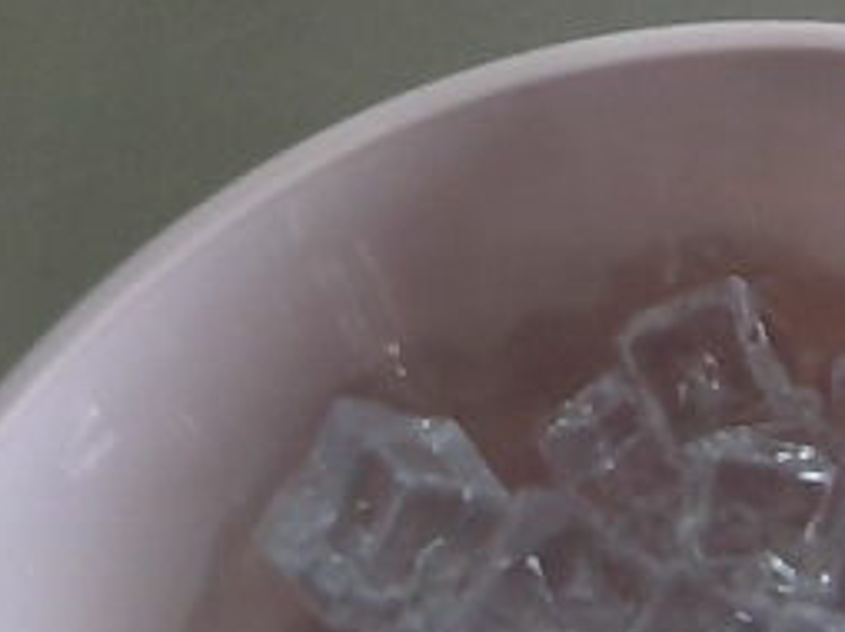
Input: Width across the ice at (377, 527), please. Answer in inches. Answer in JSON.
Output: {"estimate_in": 1.1}
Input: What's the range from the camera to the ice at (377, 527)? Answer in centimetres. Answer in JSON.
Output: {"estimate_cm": 20.7}
